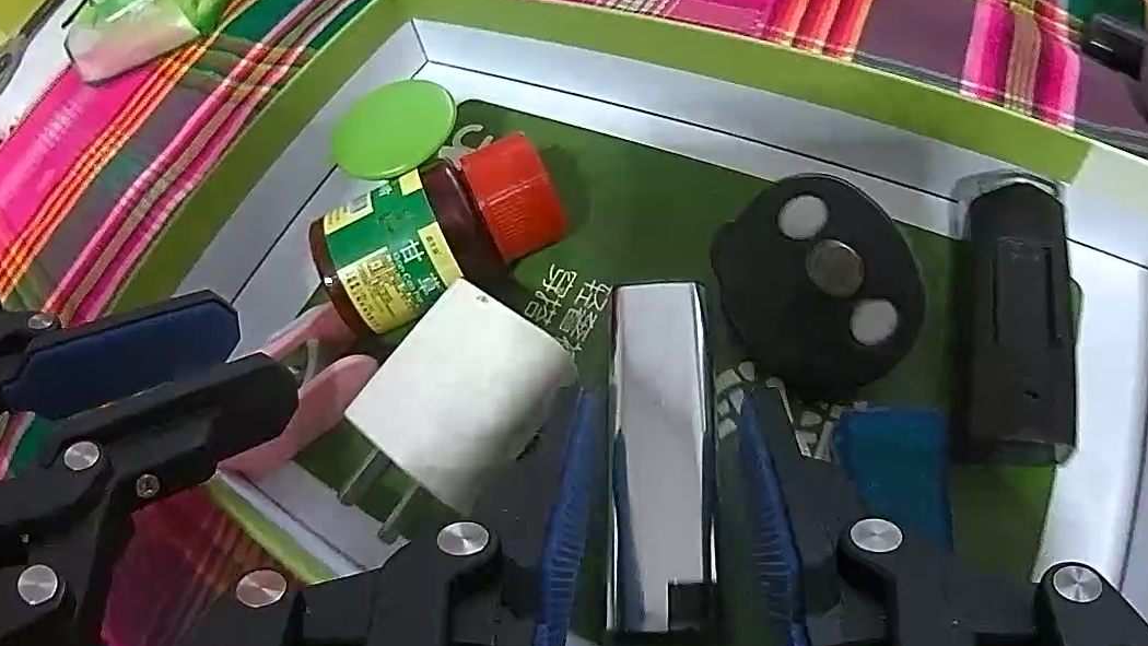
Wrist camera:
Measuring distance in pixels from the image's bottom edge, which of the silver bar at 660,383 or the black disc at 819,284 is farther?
The black disc
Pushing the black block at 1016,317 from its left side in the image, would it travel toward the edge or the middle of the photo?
The edge
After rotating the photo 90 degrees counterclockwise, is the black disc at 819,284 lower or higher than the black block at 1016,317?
Lower
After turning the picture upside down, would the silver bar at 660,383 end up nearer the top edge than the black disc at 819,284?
Yes
